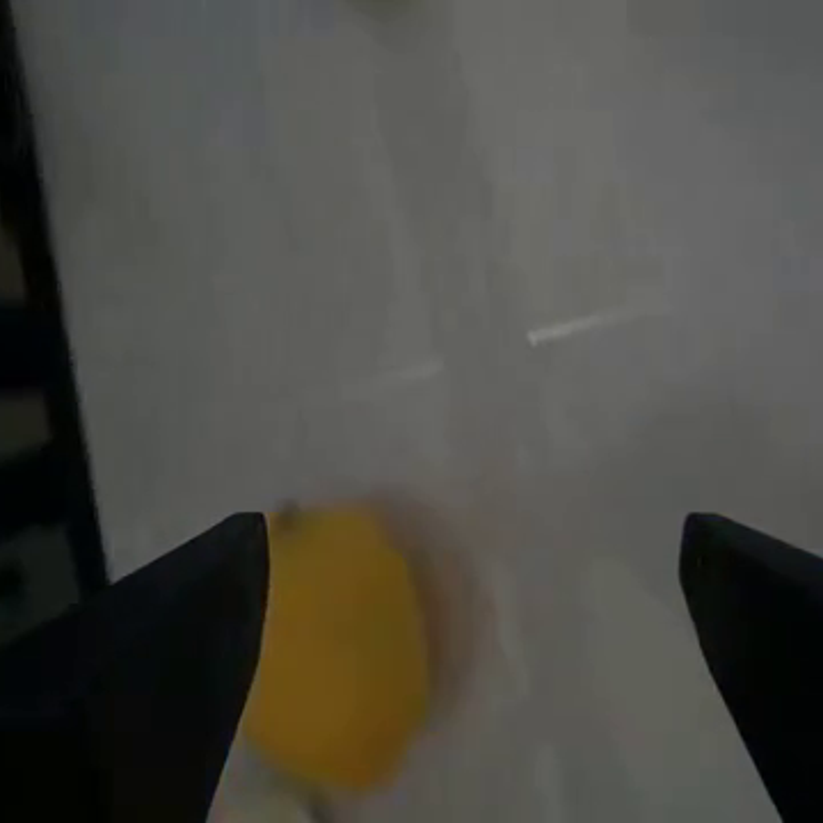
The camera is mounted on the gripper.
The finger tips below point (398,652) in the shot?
no
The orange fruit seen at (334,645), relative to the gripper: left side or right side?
left
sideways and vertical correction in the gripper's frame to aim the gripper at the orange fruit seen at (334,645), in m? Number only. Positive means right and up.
(-0.029, -0.057)
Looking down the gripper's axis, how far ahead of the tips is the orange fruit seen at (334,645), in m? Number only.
0.050
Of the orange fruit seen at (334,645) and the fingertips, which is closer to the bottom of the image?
the orange fruit seen at (334,645)
